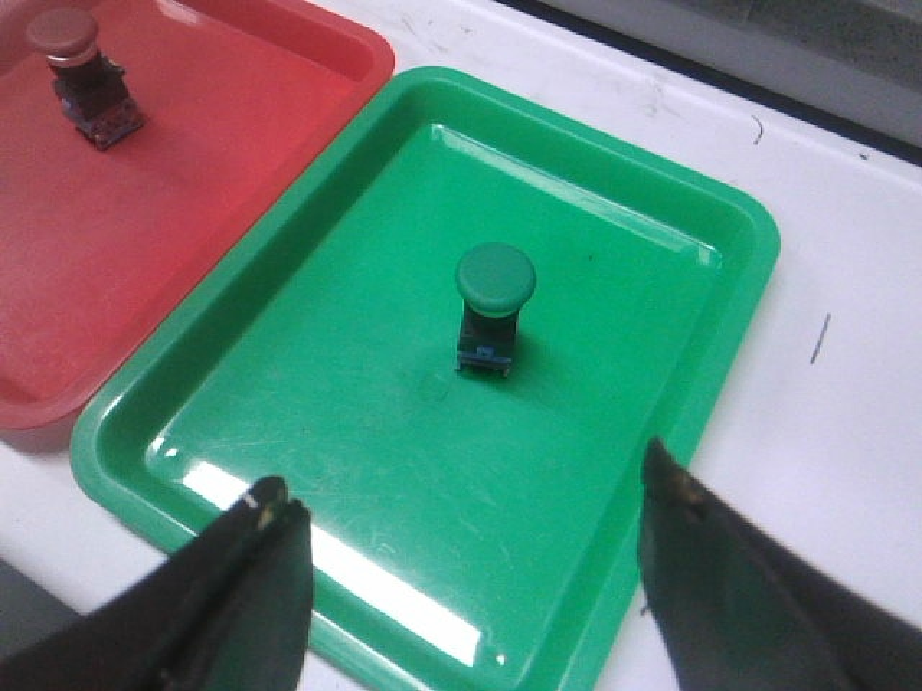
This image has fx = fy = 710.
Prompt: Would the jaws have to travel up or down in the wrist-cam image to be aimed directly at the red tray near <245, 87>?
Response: Up

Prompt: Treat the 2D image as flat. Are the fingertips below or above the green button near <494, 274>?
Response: Below

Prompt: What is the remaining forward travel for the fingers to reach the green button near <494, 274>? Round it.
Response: 22 cm

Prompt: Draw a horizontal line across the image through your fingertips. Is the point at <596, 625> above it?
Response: No

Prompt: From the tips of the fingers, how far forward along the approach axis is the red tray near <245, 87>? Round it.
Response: 41 cm

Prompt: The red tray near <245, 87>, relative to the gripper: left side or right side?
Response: Left

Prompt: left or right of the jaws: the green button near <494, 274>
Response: Right

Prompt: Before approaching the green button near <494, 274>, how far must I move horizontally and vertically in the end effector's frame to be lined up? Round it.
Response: 1 cm right and 2 cm down

